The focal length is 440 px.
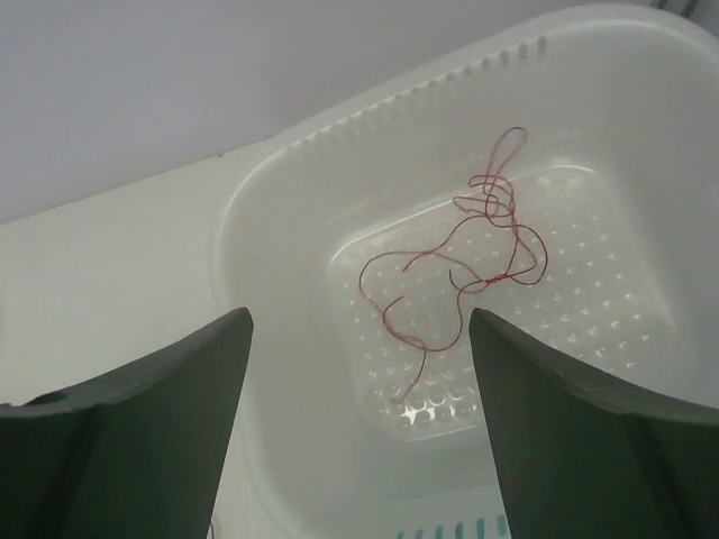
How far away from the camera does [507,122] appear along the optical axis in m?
0.40

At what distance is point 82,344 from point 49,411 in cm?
57.1

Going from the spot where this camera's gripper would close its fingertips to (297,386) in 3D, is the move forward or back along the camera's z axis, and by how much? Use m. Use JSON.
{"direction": "forward", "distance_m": 0.195}

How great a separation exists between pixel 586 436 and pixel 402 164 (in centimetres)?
35.8

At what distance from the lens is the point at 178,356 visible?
0.10m

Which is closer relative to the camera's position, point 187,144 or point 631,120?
point 631,120

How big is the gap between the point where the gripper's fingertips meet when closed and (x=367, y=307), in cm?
29.0

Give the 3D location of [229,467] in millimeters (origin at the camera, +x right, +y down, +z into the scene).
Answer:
(-137, 211, 454)

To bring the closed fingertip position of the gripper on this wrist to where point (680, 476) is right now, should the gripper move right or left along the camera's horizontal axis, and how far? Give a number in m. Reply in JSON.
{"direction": "right", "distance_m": 0.041}

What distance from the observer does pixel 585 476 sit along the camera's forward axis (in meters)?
0.07

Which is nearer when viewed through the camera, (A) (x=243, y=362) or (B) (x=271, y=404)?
(A) (x=243, y=362)

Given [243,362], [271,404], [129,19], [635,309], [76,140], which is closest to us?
[243,362]

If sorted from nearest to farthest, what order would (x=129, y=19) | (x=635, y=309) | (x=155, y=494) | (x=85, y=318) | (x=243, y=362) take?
(x=155, y=494) < (x=243, y=362) < (x=129, y=19) < (x=635, y=309) < (x=85, y=318)

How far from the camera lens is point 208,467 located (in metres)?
0.11

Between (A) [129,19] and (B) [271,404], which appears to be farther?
(A) [129,19]

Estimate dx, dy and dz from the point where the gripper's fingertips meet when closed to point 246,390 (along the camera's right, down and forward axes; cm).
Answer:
(-7.6, 6.7, 14.8)

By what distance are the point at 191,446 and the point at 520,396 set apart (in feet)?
0.26

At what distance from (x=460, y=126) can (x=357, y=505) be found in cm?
31.8

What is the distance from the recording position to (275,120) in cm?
50.5

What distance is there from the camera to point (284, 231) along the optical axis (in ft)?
1.24

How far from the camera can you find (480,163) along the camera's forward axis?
434mm

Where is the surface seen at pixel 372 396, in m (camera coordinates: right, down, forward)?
(0.011, 0.123, 0.411)

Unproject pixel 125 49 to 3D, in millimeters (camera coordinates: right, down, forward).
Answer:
(-200, -183, 372)

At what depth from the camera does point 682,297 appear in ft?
1.17

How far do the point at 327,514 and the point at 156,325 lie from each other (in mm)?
342

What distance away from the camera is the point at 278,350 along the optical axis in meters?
0.34

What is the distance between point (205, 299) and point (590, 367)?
0.47 metres
